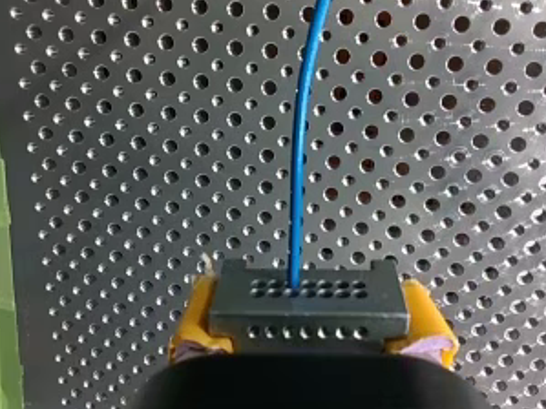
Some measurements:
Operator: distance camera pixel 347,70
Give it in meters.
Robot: 0.302 m
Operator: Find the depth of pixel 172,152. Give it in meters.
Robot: 0.341 m
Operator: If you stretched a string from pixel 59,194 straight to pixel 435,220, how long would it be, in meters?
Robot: 0.240 m
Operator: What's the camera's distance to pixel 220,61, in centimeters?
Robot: 31.8 cm
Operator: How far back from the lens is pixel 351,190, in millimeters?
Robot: 326 mm
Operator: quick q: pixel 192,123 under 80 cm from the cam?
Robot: yes
